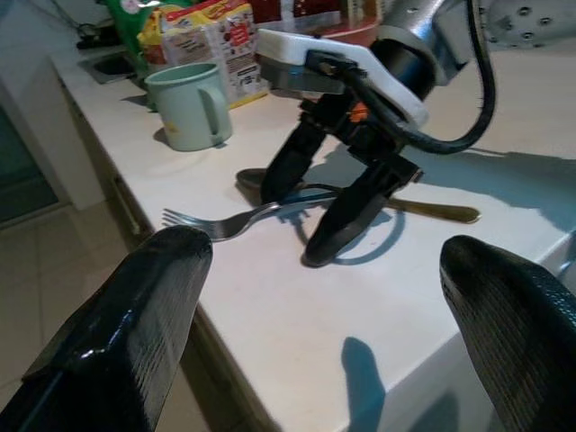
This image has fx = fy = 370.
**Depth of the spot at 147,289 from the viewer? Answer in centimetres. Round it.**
7cm.

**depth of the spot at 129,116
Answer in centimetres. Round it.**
56cm.

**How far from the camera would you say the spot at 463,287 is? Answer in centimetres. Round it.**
9cm.

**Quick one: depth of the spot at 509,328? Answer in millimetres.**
70mm.

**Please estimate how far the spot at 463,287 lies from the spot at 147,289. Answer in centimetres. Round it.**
7cm.

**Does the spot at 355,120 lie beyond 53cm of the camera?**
No.

